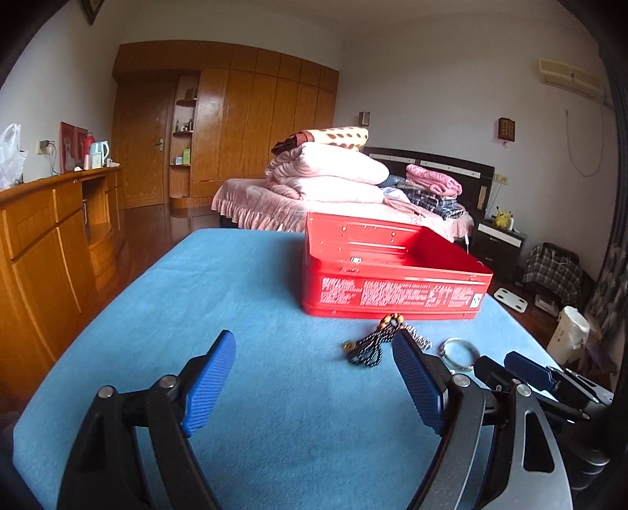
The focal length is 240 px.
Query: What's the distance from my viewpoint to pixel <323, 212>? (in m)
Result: Around 1.084 metres
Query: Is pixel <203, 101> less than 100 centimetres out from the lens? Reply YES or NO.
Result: NO
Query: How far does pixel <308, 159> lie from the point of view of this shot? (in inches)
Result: Around 43.6 inches
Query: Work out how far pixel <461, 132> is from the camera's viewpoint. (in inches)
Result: Around 78.9 inches
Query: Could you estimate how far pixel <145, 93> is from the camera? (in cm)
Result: Around 218.3 centimetres
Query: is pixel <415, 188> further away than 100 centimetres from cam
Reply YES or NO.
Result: YES
